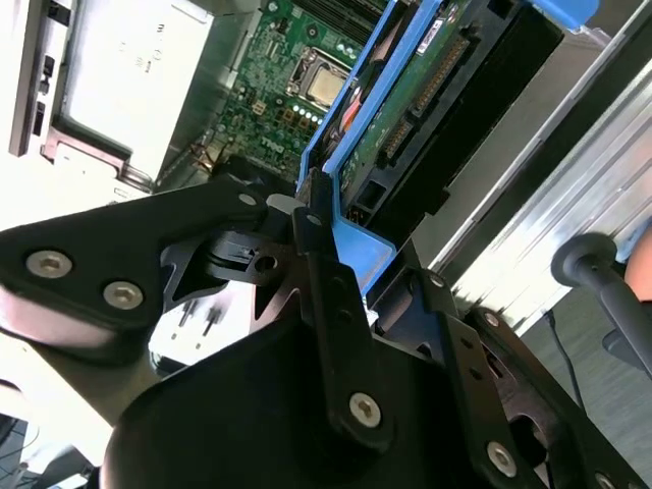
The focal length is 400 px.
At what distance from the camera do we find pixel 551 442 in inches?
3.60

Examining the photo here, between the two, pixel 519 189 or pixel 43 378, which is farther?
pixel 519 189

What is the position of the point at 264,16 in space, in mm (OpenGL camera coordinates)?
(-58, 216, -383)

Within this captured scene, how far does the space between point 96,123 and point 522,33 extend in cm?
29.2

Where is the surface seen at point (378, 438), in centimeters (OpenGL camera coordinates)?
(0.8, -3.0, -6.2)

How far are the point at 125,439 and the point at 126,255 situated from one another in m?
0.034

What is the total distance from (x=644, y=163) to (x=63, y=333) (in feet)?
1.936

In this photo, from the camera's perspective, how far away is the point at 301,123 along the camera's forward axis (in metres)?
0.427

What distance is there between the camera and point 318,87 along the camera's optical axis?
410 millimetres

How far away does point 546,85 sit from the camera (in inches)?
13.01

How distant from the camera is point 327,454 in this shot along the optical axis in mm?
62

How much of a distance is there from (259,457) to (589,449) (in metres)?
0.073

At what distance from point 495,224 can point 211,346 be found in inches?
18.63

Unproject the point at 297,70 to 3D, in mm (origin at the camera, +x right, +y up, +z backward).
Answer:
(-27, 172, -403)

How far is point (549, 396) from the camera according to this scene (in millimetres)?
96

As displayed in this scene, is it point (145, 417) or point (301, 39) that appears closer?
point (145, 417)

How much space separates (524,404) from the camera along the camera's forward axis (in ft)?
0.327

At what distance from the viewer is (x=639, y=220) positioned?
1.656 ft

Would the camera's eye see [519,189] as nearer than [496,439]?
No

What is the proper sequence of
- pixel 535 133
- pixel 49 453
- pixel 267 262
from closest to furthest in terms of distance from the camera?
1. pixel 267 262
2. pixel 535 133
3. pixel 49 453

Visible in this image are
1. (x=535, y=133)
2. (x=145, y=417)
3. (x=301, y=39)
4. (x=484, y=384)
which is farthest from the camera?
(x=301, y=39)

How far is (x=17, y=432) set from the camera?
1.911 metres

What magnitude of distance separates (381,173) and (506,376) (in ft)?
0.231
